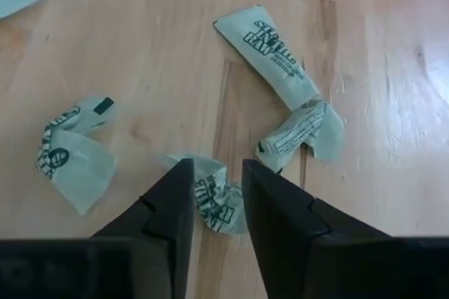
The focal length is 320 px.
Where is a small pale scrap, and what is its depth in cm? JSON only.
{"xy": [76, 162], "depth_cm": 10.8}
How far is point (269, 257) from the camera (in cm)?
8.6
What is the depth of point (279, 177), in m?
0.093
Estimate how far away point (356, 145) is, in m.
0.162
